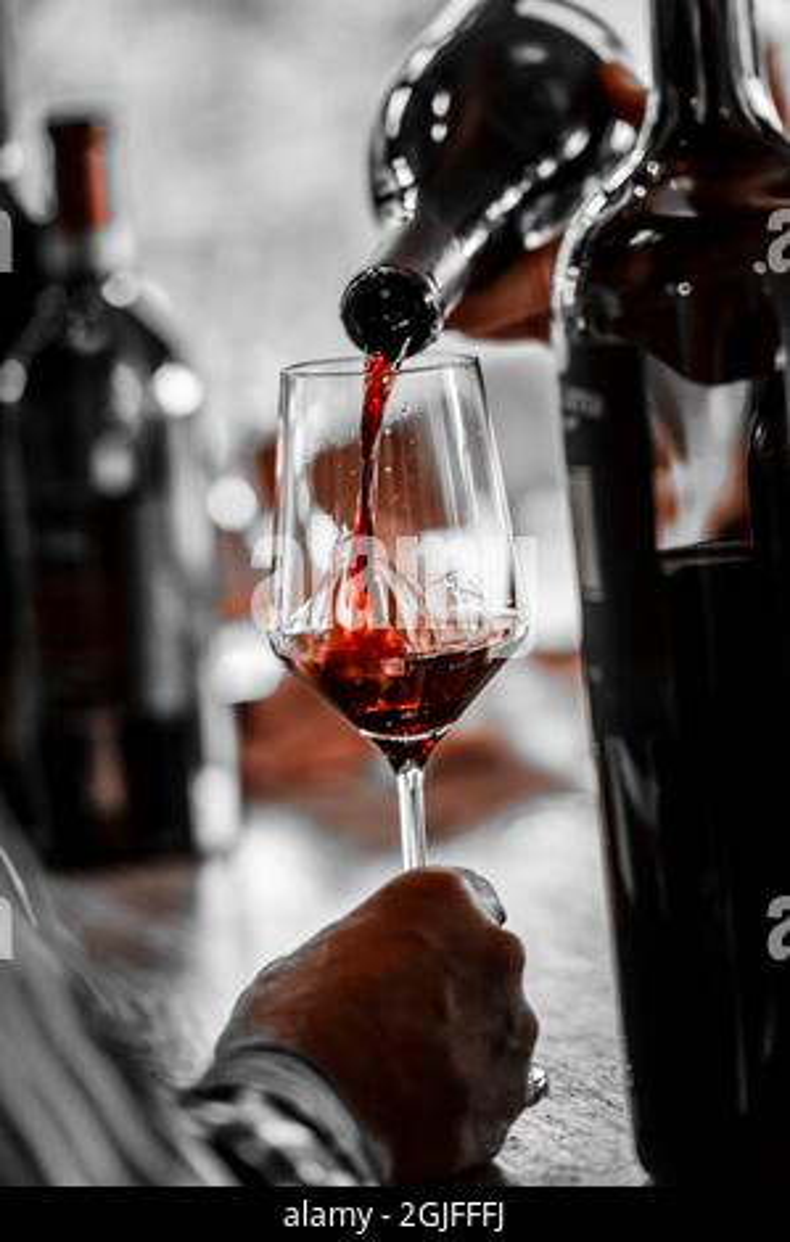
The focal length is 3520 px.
Lengthwise, the dark wine bottle seen at (117, 550) comes in at around 0.3 m.
Of the dark wine bottle seen at (117, 550) and the wine glass, the camera is closer to the wine glass.
